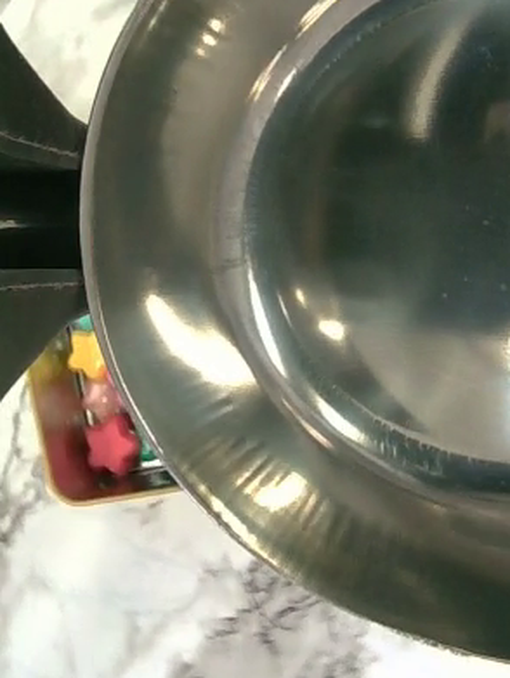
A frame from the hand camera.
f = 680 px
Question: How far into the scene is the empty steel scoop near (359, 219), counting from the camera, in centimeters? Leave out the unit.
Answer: 12.1

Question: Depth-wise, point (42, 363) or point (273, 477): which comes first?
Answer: point (273, 477)

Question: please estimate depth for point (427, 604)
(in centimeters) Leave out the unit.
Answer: 11.7

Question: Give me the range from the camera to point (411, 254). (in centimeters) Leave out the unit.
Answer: 12.1

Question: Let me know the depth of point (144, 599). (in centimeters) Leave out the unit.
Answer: 30.0

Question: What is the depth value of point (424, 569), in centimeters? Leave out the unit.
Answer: 12.0

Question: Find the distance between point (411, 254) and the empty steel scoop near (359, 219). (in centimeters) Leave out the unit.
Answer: 1.1

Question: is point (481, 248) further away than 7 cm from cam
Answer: Yes.

